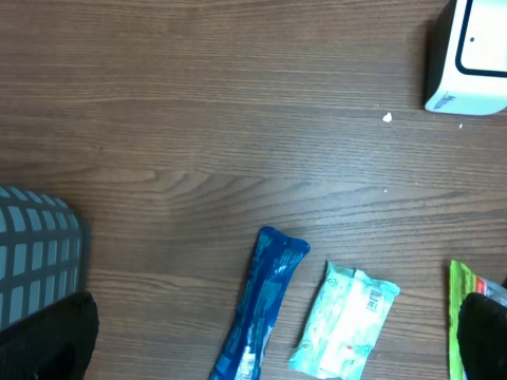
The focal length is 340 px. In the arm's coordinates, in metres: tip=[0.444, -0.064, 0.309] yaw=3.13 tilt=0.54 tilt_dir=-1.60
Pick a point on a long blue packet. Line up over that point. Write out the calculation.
Long blue packet: at (282, 251)
Spot straight below the gripper: (268, 243)
Error right in the picture ≈ 0.015 m
Error up in the picture ≈ -0.009 m
Picture right, in the arm's axes = (cos(yaw), sin(yaw)) = (cos(3.13), sin(3.13)) = (-1.000, 0.012)
Picture up, in the arm's axes = (-sin(yaw), cos(yaw)) = (-0.012, -1.000)
Move = error right * picture right + error up * picture up = 0.015 * (-1.000, 0.012) + (-0.009) * (-0.012, -1.000) = (-0.015, 0.009) m
Target = tip + move = (0.444, -0.064) + (-0.015, 0.009) = (0.429, -0.055) m
Length of the move = sqrt((-0.015)^2 + 0.009^2) = 0.017 m
Already lined up (within 0.02 m)? 0.017 < 0.02, so yes
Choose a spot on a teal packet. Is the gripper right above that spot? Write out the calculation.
Teal packet: at (354, 300)
Spot straight below the gripper: (268, 243)
Error right in the picture ≈ 0.094 m
Error up in the picture ≈ -0.061 m
Picture right, in the arm's axes = (cos(yaw), sin(yaw)) = (cos(3.13), sin(3.13)) = (-1.000, 0.012)
Picture up, in the arm's axes = (-sin(yaw), cos(yaw)) = (-0.012, -1.000)
Move = error right * picture right + error up * picture up = 0.094 * (-1.000, 0.012) + (-0.061) * (-0.012, -1.000) = (-0.093, 0.062) m
Target = tip + move = (0.444, -0.064) + (-0.093, 0.062) = (0.351, -0.002) m
Length of the move = sqrt((-0.093)^2 + 0.062^2) = 0.112 m
Lined up (within 0.02 m)? 0.112 >= 0.02, so no
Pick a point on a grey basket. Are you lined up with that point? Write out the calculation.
Grey basket: at (10, 232)
Spot straight below the gripper: (268, 243)
Error right in the picture ≈ -0.193 m
Error up in the picture ≈ 0.014 m
Picture right, in the arm's axes = (cos(yaw), sin(yaw)) = (cos(3.13), sin(3.13)) = (-1.000, 0.012)
Picture up, in the arm's axes = (-sin(yaw), cos(yaw)) = (-0.012, -1.000)
Move = error right * picture right + error up * picture up = -0.193 * (-1.000, 0.012) + 0.014 * (-0.012, -1.000) = (0.193, -0.016) m
Target = tip + move = (0.444, -0.064) + (0.193, -0.016) = (0.637, -0.080) m
Length of the move = sqrt(0.193^2 + (-0.016)^2) = 0.194 m
Lined up (within 0.02 m)? 0.194 >= 0.02, so no
